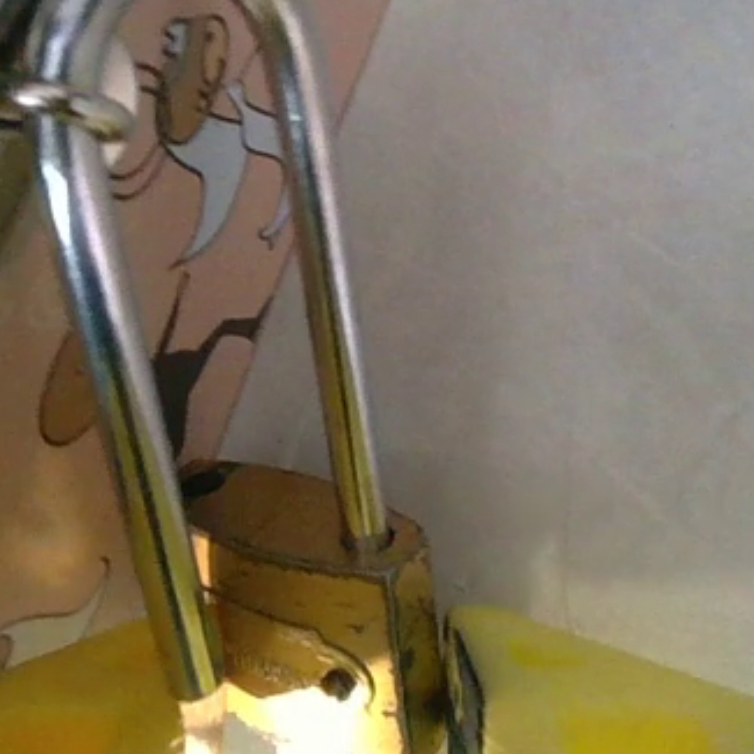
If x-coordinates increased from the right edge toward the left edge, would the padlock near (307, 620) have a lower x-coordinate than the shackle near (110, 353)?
yes

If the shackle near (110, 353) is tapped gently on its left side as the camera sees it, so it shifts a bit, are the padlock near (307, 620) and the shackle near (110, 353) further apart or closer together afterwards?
closer together

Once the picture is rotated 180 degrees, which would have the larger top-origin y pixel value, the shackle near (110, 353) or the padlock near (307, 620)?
the shackle

